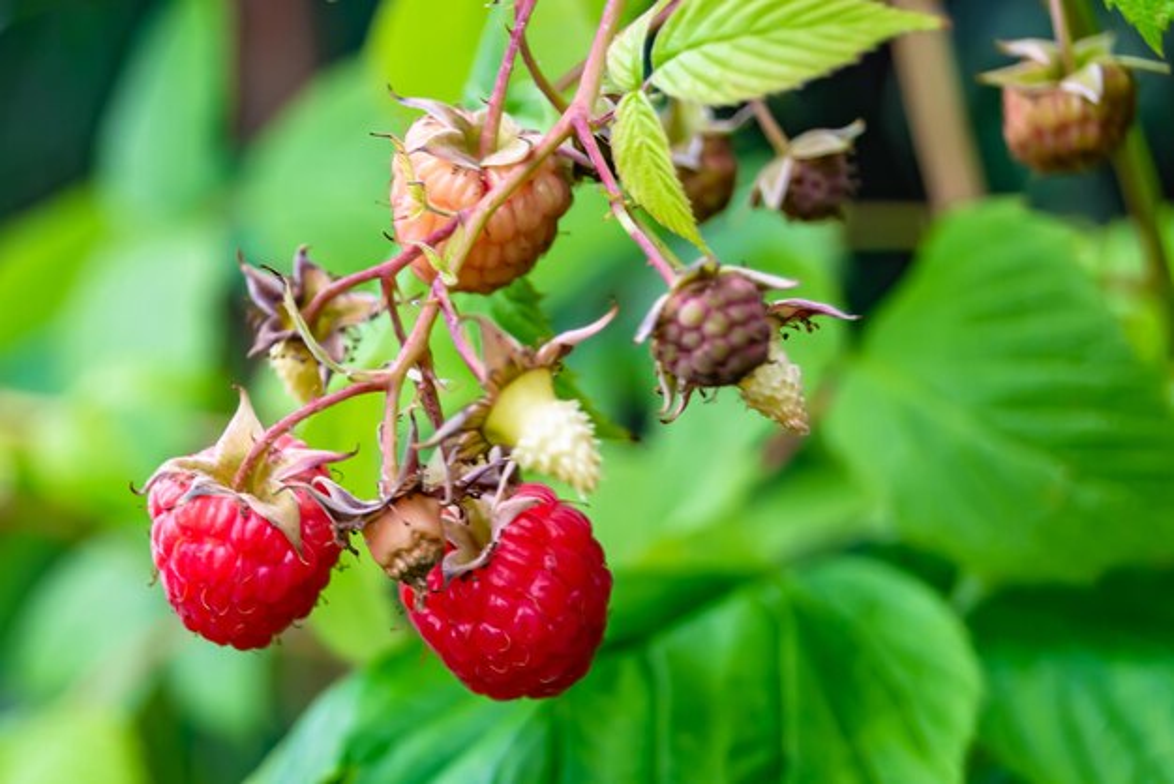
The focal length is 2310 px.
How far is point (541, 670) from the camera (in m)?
0.229
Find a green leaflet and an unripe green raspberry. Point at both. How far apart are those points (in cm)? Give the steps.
Green leaflet: at (651, 165), depth ≈ 21.9 cm
Unripe green raspberry: at (713, 331), depth ≈ 21.0 cm
Offset in the image plane ≈ 1.7 cm
Depth offset = 21.9 - 21.0 = 0.9 cm
Total distance = √(offset in the image plane² + depth offset²) = √(1.7² + 0.9²) = 1.9 cm
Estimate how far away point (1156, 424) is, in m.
0.318
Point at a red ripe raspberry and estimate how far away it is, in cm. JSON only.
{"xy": [522, 604], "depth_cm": 22.6}
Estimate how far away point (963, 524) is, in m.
0.324
